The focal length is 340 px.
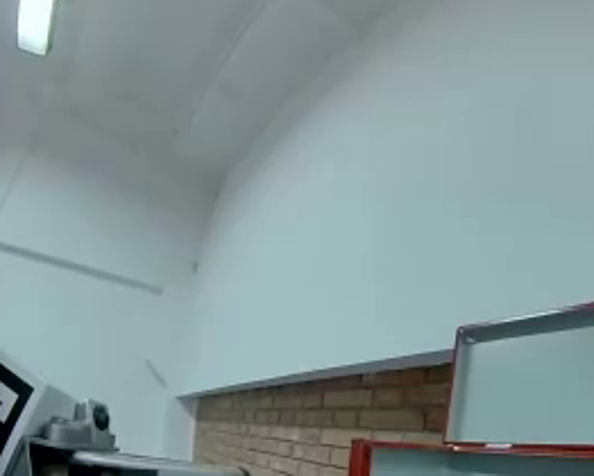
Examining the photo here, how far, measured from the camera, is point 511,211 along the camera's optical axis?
0.534 meters

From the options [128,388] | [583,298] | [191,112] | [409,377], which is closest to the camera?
[583,298]

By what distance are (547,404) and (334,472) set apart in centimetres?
75.3

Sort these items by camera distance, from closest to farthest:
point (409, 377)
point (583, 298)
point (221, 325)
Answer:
point (583, 298), point (409, 377), point (221, 325)

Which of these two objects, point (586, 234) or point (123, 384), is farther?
point (123, 384)

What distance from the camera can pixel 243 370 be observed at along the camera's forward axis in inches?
52.10

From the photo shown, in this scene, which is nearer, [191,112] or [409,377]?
[409,377]

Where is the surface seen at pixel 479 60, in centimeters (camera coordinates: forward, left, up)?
(84.2, -42.4, 50.3)

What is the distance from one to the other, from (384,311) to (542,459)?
0.494 meters

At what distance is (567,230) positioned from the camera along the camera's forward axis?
16.61 inches

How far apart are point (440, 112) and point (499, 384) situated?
2.389 feet

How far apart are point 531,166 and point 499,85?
293 mm

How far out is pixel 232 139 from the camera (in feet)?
9.428

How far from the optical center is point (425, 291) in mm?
637

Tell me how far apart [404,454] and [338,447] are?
672 millimetres

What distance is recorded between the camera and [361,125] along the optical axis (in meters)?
1.255

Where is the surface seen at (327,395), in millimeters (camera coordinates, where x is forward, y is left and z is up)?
(1016, -72, -482)

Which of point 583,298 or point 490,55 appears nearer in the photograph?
point 583,298

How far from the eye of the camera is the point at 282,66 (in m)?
2.232

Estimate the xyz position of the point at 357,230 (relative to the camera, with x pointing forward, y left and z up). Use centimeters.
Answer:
(96.8, -15.9, 2.5)

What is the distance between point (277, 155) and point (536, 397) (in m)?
1.895

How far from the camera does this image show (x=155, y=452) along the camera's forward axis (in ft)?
7.062

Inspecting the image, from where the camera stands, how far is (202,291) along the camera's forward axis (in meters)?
2.450
